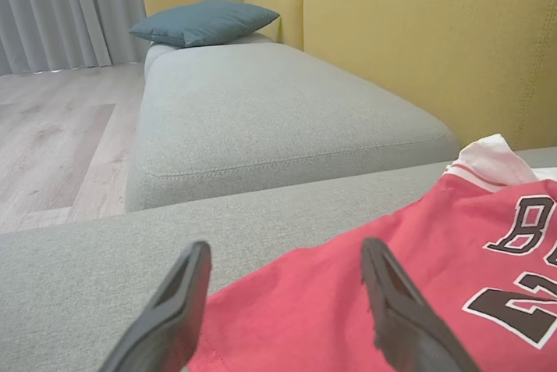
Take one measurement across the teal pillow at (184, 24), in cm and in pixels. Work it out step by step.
Real size ≈ 65.8 cm
Opposite edges: (130, 29), (278, 16)
Apparent size = √((278 − 130)² + (29 − 16)²) = 149 px
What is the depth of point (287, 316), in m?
0.221
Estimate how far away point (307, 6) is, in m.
1.406
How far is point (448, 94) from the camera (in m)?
0.720
